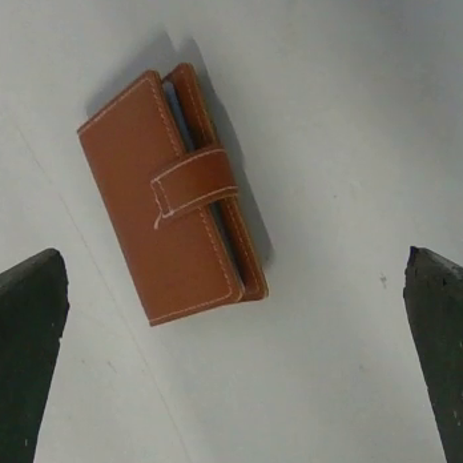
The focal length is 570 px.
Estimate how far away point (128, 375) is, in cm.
31.8
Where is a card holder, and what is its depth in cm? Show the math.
Position in the image: (164, 182)
Endpoints: (130, 85), (213, 307)
Apparent size = √((213 - 130)² + (307 - 85)²) = 237 px
True size ≈ 10.3 cm
Distance = focal length × true size / apparent size = 570 × 10.3 / 237 = 24.8 cm
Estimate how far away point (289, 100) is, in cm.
22.1
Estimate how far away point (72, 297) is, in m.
0.335
